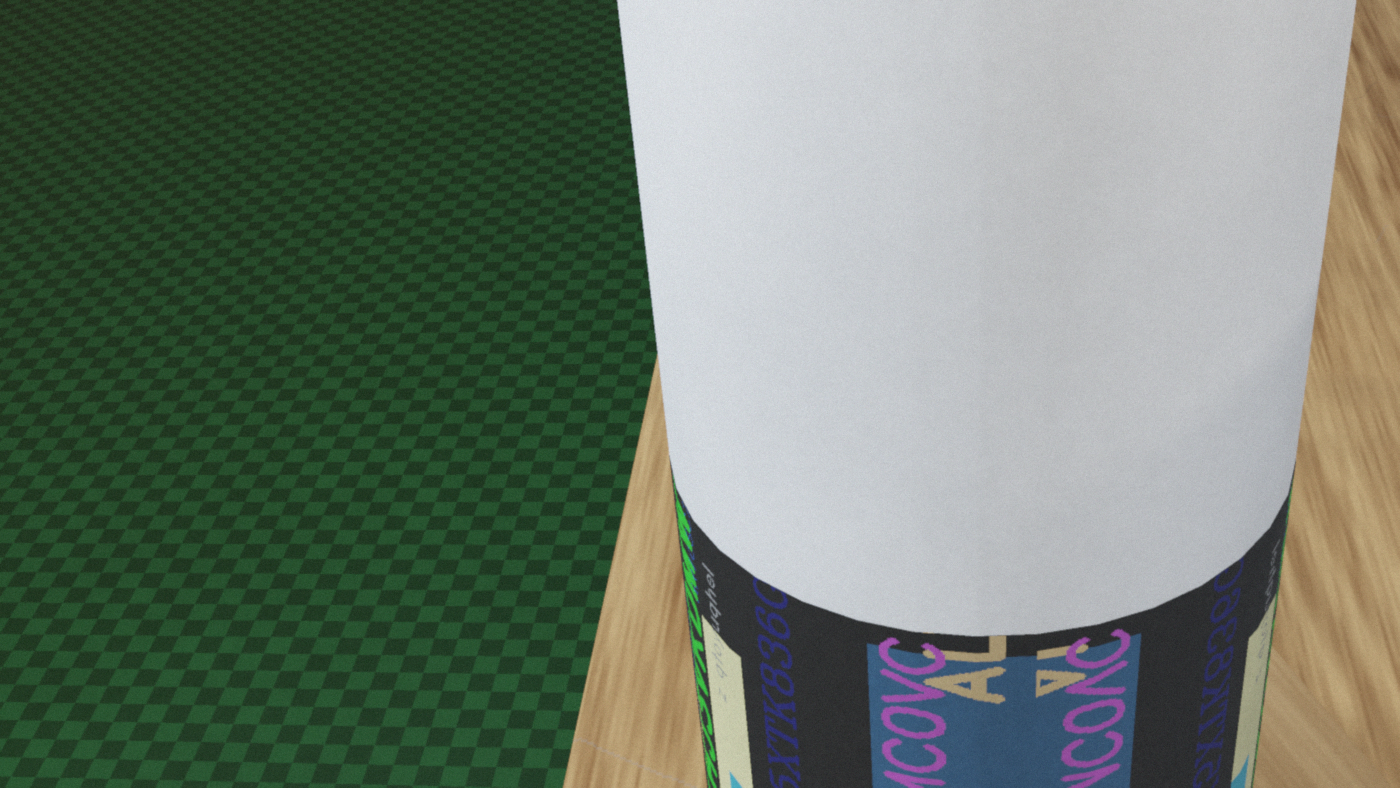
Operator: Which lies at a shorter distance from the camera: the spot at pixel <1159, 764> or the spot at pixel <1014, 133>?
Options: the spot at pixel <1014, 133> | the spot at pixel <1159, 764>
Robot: the spot at pixel <1014, 133>
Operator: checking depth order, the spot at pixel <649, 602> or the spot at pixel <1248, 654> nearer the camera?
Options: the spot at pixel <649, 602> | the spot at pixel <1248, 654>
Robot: the spot at pixel <1248, 654>
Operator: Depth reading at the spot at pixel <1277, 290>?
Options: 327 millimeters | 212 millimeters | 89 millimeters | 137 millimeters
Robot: 212 millimeters
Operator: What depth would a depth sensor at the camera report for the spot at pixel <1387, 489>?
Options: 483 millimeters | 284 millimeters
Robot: 483 millimeters
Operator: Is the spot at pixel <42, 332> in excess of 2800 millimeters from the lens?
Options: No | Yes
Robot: No
